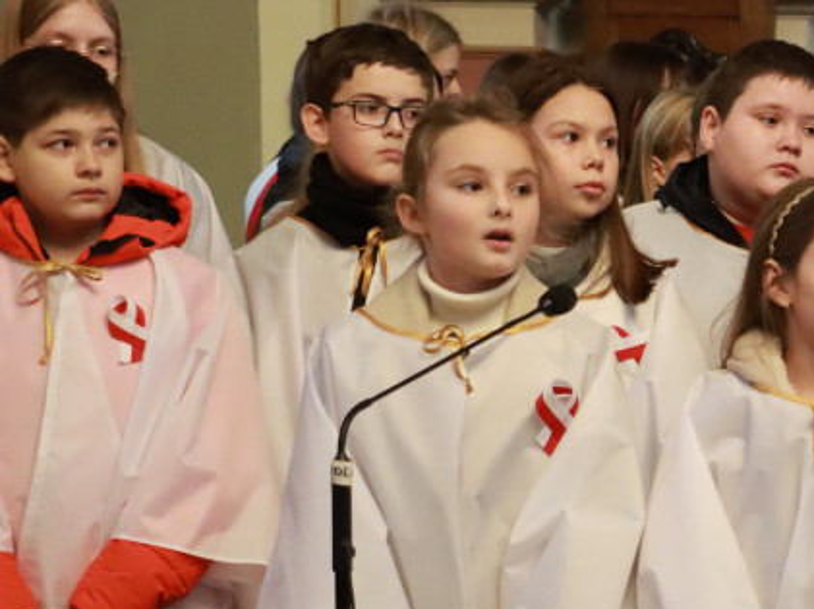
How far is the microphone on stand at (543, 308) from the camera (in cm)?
656.1
